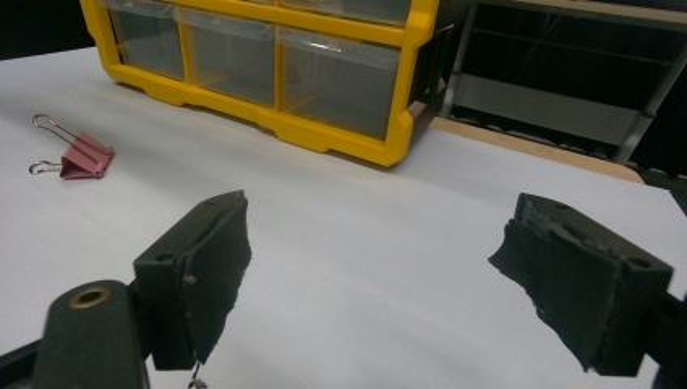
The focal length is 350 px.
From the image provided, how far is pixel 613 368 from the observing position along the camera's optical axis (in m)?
0.062

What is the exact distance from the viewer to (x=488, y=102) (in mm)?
1634

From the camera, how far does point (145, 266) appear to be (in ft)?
0.211

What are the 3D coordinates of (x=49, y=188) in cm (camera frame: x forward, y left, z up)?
(26.0, 21.8, 0.4)

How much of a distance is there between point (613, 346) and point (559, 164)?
1.203 ft

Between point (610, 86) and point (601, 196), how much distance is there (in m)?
1.420

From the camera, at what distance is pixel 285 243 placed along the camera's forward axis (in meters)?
0.235

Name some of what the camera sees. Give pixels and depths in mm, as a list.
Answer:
- clip (80, 154): 270 mm

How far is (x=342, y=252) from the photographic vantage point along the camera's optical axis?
233 mm

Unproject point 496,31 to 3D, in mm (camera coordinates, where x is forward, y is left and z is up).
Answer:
(1494, -656, 693)

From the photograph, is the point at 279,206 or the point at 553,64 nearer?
the point at 279,206

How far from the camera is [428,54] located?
29.8 cm

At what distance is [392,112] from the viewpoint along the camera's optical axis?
0.292 m

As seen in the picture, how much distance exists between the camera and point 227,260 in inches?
3.24

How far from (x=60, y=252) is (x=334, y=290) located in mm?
167

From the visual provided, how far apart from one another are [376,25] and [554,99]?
5.049 feet

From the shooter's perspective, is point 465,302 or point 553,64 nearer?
point 465,302
